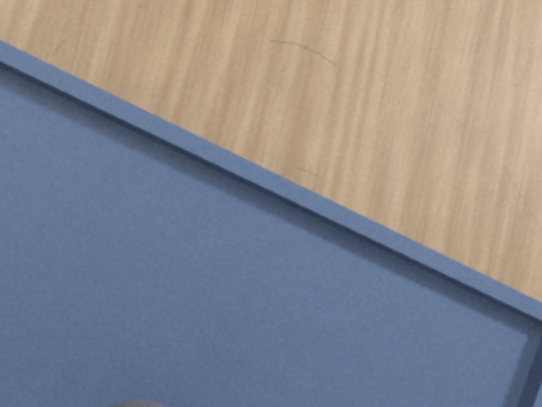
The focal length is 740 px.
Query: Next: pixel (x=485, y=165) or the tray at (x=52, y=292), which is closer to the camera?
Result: The tray at (x=52, y=292).
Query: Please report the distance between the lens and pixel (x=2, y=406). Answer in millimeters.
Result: Approximately 226 mm.
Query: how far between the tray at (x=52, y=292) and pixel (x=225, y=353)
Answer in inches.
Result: Around 2.5 in.
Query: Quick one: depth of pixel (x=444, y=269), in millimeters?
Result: I'd estimate 270 mm.
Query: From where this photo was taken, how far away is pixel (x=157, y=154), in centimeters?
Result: Close to 24.9 cm.
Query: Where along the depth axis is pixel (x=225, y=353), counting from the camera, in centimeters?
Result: Close to 25.1 cm.
